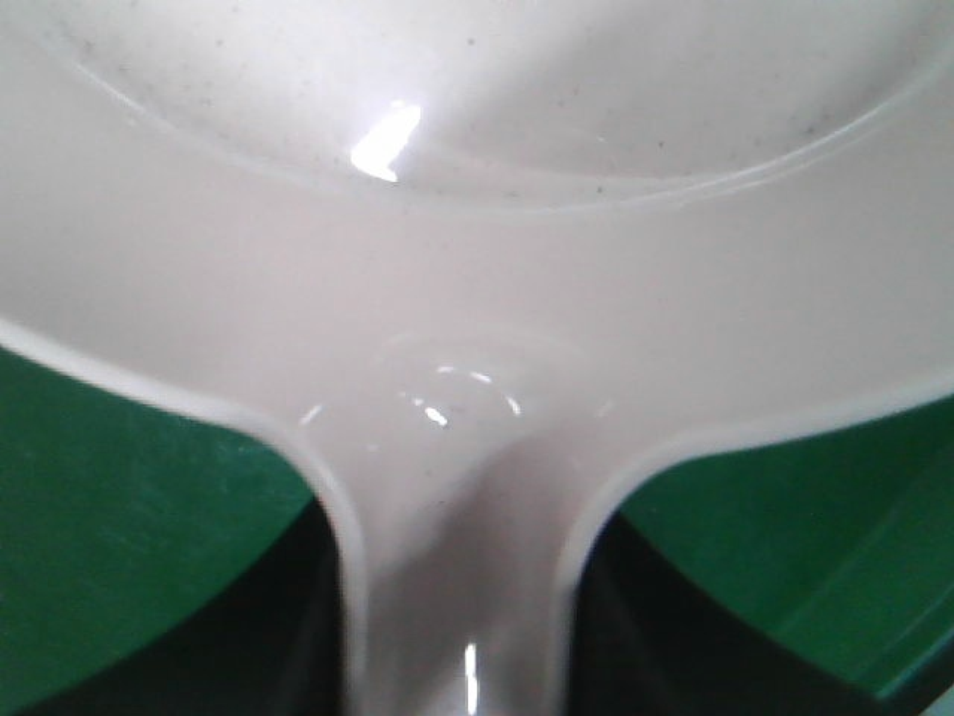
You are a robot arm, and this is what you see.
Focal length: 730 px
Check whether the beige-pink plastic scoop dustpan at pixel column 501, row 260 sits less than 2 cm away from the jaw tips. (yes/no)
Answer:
no
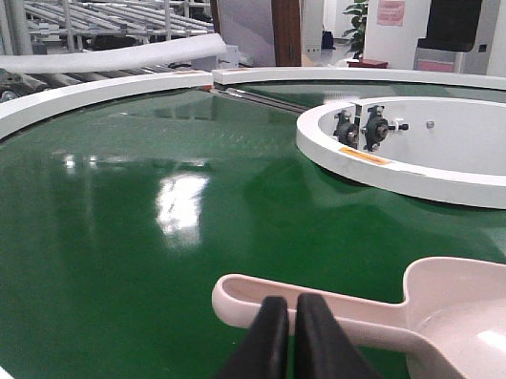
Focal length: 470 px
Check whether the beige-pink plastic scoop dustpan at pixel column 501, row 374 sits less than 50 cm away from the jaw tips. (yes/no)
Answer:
yes
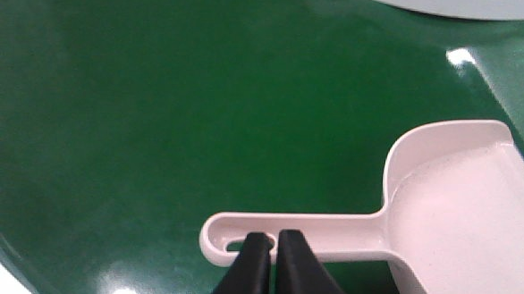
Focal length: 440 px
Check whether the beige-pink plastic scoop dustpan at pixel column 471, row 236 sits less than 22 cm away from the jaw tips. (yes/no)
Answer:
no
